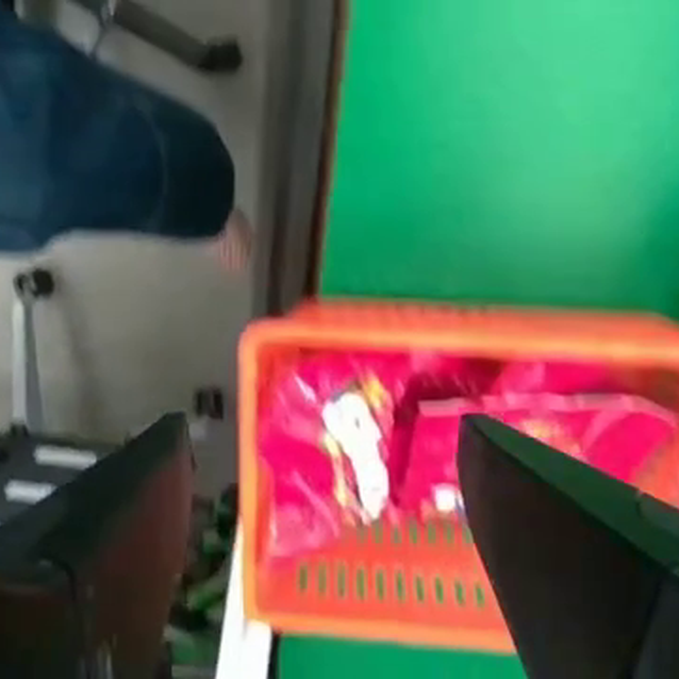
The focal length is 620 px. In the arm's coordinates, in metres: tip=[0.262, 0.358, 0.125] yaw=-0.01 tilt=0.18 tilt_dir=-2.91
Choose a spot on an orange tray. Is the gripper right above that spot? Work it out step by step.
Orange tray: at (417, 585)
Going straight down, the gripper lands at: (356, 317)
Gap right in the image: about 0.026 m
Gap up in the image: about -0.103 m
Image right, in the arm's axes = (cos(yaw), sin(yaw)) = (cos(-0.01), sin(-0.01)) = (1.000, -0.010)
Image up, in the arm's axes = (-sin(yaw), cos(yaw)) = (0.010, 1.000)
Move = gap right * image right + gap up * image up = 0.026 * (1.000, -0.010) + (-0.103) * (0.010, 1.000) = (0.025, -0.103) m
Goal = tip + move = (0.262, 0.358) + (0.025, -0.103) = (0.287, 0.255) m
Length of the move = sqrt(0.025^2 + (-0.103)^2) = 0.106 m
Lined up (within 0.02 m)? 0.106 >= 0.02, so no
